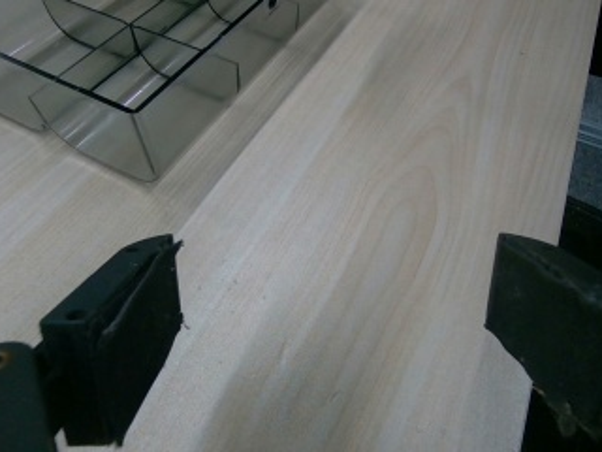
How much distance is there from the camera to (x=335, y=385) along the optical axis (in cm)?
13.5

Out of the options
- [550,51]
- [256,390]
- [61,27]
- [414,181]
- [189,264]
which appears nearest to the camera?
[256,390]

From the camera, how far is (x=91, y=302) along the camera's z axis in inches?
2.48

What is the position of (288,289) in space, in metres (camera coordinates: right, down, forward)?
(-0.005, 0.024, 0.153)

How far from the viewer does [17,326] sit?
14.1cm

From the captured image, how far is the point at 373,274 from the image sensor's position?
0.518 ft

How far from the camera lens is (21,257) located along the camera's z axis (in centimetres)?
15.5

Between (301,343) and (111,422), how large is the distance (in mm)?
86

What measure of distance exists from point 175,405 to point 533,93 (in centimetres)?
23.2

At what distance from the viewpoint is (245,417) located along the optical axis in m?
0.129

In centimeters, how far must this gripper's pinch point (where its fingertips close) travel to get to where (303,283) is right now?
4.4

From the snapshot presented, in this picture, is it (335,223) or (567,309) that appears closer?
(567,309)

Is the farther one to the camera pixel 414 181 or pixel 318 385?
pixel 414 181

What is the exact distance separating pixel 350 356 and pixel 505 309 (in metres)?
0.069

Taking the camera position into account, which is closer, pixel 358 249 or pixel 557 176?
pixel 358 249

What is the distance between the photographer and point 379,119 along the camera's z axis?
0.671ft

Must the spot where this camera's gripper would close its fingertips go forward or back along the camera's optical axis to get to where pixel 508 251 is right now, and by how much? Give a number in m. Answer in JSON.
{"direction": "back", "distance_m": 0.033}

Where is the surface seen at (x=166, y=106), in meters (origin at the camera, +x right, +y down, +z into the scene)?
(-0.049, -0.044, 0.149)

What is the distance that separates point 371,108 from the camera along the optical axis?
0.209 meters

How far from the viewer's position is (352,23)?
0.819 feet

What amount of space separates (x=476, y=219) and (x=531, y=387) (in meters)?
0.068

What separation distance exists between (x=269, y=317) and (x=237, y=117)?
0.337ft

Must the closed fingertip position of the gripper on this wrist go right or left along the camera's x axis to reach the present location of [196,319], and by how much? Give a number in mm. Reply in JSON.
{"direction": "left", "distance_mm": 47}

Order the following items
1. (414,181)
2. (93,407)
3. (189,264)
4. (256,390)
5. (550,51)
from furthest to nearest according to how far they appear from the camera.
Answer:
(550,51)
(414,181)
(189,264)
(256,390)
(93,407)

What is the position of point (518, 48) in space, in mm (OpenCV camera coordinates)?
(132, -108, 245)

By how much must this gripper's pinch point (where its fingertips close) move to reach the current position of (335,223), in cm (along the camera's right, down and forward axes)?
(0.4, -0.9, 5.6)

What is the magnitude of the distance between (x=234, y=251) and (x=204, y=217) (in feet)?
0.068
